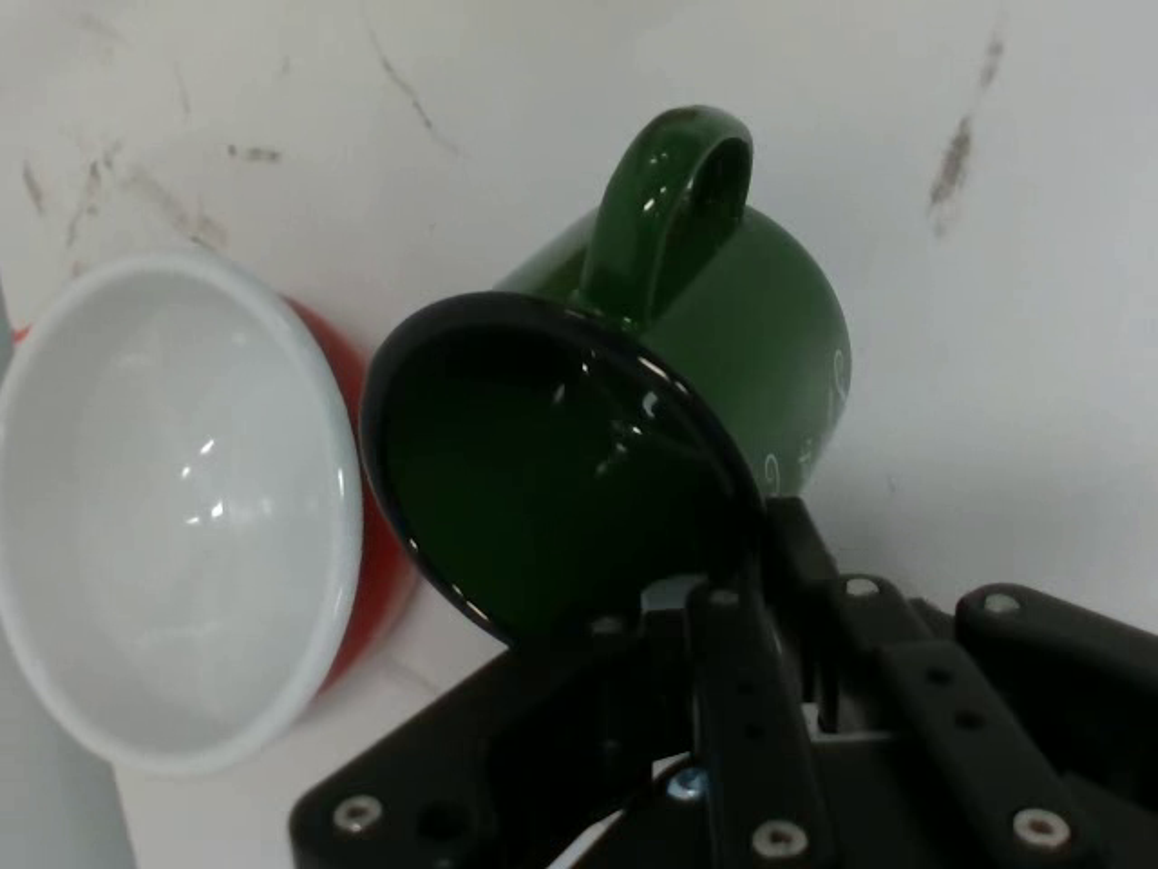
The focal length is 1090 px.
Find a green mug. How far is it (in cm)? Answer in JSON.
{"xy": [581, 429], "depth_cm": 25.4}
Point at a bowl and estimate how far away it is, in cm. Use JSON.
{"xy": [183, 478], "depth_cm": 36.8}
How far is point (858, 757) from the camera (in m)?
0.114
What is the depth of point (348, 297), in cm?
35.8
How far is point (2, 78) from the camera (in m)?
0.440
